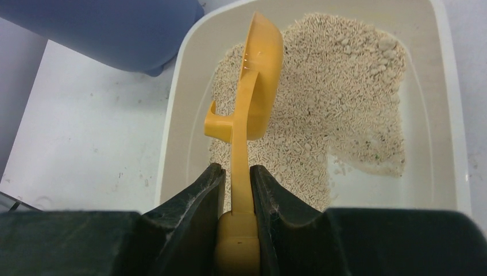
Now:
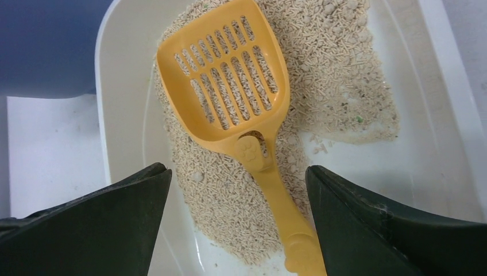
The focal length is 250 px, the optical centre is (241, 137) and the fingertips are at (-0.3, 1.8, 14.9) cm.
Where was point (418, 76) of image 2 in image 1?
[429, 136]
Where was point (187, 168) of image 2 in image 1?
[223, 159]
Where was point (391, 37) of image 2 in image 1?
[415, 105]
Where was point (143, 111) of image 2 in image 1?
[199, 102]
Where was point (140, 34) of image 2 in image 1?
[217, 42]
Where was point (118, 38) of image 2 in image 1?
[200, 41]
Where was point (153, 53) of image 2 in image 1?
[220, 58]
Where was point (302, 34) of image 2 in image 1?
[349, 83]
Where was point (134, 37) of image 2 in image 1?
[211, 43]
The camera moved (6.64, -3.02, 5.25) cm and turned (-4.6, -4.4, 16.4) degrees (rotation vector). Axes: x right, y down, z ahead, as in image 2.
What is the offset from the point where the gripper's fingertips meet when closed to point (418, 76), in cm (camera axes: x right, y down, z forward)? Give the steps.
Same point in image 1: (429, 136)
Lens distortion: small
With the camera's turn undone = (429, 136) rotated by (4.6, 4.4, -16.4) degrees = (452, 55)
Parallax in x = 452 - 418 = 34 px
Pixels from centre = 452 - 241 = 211 px
Depth = (focal length · move right - pixels from centre · move ahead) / parallax = (250 · 6.64 - 211 · 5.25) / 34 = (1660 - 1107.75) / 34 = 552.25 / 34 = 16.2 cm
Right of the camera = (x - centre x) · depth / focal length = (418 - 241) · 16.2 / 250 = 11.5 cm
Down from the camera = (y - centre y) · depth / focal length = (76 - 137) · 16.2 / 250 = -4.0 cm
Offset = (right, down, depth) - fingertips = (11.5, -4.0, 16.2) - (-0.3, 1.8, 14.9) = (11.8, -5.8, 1.3) cm
Between the fingers? no
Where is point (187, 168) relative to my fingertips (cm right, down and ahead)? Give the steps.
Same point in image 1: (223, 159)
Lens distortion: small
With the camera's turn undone = (223, 159) rotated by (4.6, 4.4, -16.4) degrees = (246, 141)
Parallax in x = 246 - 187 = 59 px
Pixels from centre = 246 - 241 = 5 px
Depth = (focal length · move right - pixels from centre · move ahead) / parallax = (250 · 6.64 - 5 · 5.25) / 59 = (1660 - 26.25) / 59 = 1633.75 / 59 = 27.7 cm
Right of the camera = (x - centre x) · depth / focal length = (187 - 241) · 27.7 / 250 = -6.0 cm
Down from the camera = (y - centre y) · depth / focal length = (168 - 137) · 27.7 / 250 = 3.4 cm
Offset = (right, down, depth) - fingertips = (-6.0, 3.4, 27.7) - (-0.3, 1.8, 14.9) = (-5.7, 1.6, 12.8) cm
Between the fingers? no
